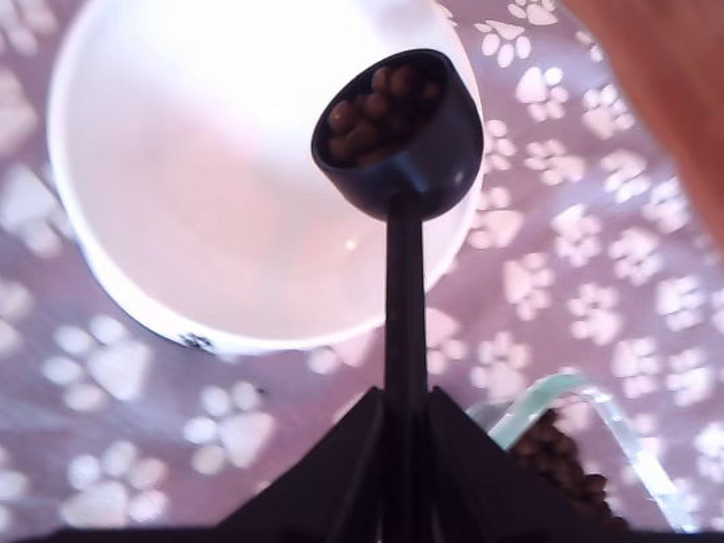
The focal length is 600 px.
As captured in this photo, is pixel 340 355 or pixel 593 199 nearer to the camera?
pixel 340 355

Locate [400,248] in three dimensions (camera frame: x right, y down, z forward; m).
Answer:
(0.009, -0.006, 0.143)

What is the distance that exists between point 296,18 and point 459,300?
142 mm

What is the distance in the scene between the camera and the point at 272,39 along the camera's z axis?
19.9 centimetres

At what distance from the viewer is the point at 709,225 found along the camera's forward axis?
36.3 cm

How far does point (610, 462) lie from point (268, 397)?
17.7 centimetres

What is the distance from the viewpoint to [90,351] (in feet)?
0.71

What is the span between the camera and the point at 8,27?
0.23 metres

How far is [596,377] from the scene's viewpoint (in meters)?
0.30

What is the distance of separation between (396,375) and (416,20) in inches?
4.97

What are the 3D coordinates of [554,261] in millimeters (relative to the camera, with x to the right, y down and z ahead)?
(99, -5, 307)

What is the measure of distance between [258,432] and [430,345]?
8.3 cm

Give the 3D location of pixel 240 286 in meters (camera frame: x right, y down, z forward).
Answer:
(-0.038, 0.005, 0.192)

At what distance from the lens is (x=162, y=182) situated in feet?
0.64

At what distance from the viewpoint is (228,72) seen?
7.96 inches

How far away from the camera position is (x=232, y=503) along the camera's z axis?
223mm

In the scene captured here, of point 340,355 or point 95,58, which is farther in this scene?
point 340,355

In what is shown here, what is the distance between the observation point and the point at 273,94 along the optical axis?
212mm

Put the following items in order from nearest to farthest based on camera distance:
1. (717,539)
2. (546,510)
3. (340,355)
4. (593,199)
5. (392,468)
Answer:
(717,539), (546,510), (392,468), (340,355), (593,199)

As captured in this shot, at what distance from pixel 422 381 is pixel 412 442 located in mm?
15

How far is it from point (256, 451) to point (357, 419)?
0.13m

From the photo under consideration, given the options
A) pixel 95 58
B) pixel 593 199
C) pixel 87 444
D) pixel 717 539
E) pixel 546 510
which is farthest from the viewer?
pixel 593 199

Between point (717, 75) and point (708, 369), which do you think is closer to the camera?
point (708, 369)
